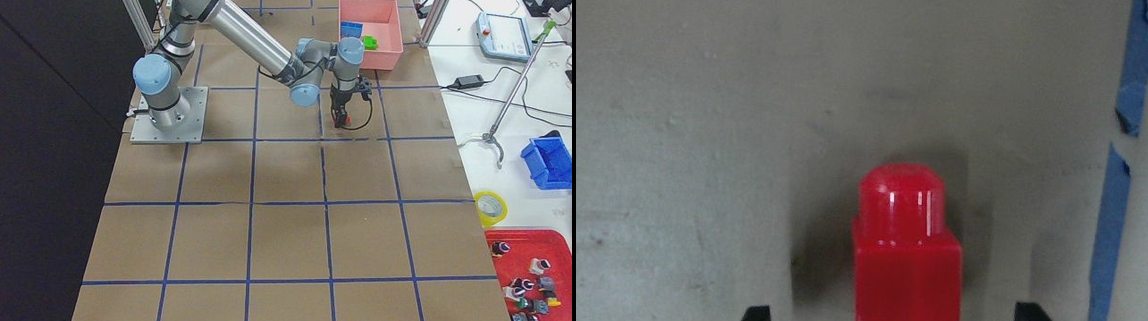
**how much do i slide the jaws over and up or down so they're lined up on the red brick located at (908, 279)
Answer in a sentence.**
The end effector points straight at the red brick located at (908, 279) after shifting 0.003 m right and 0.026 m up.

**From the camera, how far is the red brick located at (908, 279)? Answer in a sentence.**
From the lens, the red brick located at (908, 279) is about 0.129 m away.

